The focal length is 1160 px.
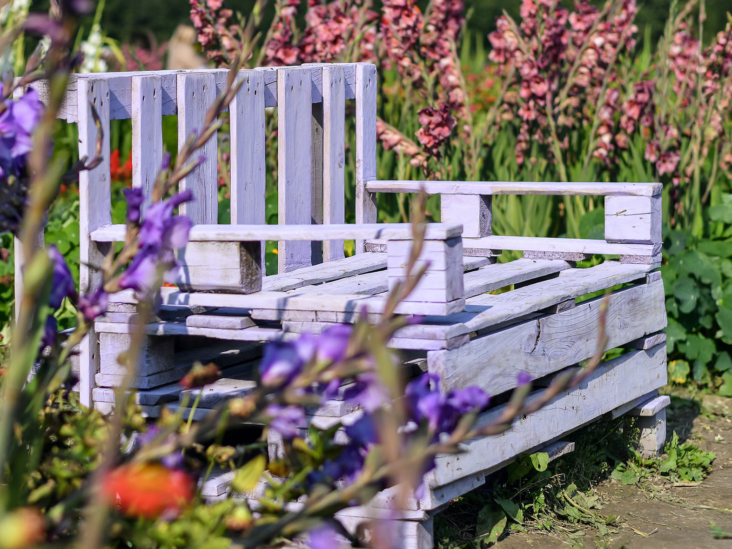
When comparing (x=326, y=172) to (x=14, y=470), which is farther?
(x=326, y=172)

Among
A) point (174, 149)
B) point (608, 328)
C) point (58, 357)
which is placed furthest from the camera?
point (174, 149)

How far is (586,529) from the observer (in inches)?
98.1

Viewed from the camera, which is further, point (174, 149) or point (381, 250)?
point (174, 149)

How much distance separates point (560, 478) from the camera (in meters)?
2.73

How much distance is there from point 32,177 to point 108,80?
91 centimetres

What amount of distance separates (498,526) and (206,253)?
0.82 meters

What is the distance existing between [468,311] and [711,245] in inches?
67.0

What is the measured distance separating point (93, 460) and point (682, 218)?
2.91 meters

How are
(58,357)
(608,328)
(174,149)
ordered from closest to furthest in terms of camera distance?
1. (58,357)
2. (608,328)
3. (174,149)

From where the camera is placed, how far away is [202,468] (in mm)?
2050

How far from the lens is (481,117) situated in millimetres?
6296

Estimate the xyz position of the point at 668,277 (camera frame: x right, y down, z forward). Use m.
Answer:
(0.92, 0.01, 3.58)

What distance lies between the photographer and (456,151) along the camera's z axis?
12.8ft

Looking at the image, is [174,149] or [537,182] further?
[174,149]

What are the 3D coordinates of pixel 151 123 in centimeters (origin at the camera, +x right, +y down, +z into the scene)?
(-43, -31, 234)

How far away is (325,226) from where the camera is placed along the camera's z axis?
2079mm

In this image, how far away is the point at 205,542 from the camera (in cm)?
125

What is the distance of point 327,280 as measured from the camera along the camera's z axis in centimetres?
262

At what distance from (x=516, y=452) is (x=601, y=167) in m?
1.98

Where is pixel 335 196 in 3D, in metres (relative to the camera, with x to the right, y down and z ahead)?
(-0.08, -0.20, 3.04)

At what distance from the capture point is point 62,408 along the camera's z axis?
5.59 ft

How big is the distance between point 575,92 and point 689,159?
1.60ft
